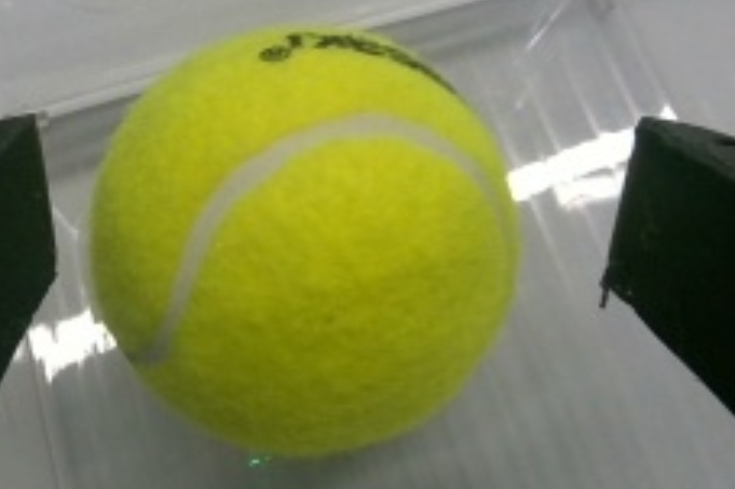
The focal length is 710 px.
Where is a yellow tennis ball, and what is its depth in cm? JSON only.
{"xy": [305, 244], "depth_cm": 8.3}
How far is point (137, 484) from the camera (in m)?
0.13
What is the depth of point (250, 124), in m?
0.09
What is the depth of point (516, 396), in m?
0.14
